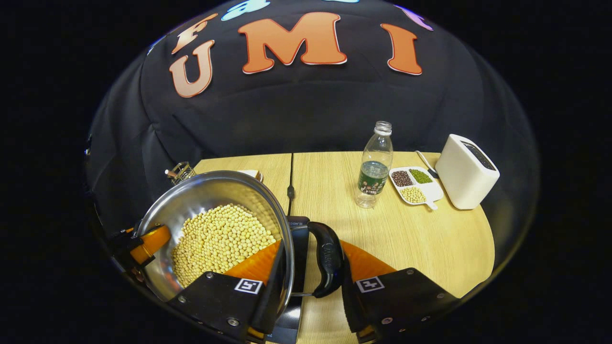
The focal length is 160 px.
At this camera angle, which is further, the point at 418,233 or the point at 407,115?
the point at 407,115

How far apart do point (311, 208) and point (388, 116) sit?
0.430m

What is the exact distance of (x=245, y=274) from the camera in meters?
0.080

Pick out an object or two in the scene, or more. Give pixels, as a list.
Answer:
- pot [215, 229]

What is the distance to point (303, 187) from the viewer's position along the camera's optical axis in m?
0.388

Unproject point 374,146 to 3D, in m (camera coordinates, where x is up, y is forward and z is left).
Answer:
(0.071, 0.223, -0.112)

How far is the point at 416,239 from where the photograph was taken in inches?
8.88

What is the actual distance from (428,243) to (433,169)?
1.028 ft

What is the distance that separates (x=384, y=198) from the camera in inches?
12.60

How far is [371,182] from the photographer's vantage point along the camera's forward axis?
0.836 feet

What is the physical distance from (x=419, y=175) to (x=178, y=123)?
1.015 m

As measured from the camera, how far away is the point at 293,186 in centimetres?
39.2

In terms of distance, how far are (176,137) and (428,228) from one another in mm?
1051

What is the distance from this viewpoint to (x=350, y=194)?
347mm

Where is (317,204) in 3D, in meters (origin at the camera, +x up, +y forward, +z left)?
(-0.043, 0.339, -0.032)

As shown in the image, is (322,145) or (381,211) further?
(322,145)

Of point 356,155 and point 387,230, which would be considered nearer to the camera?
point 387,230

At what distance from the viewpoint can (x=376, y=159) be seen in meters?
0.225
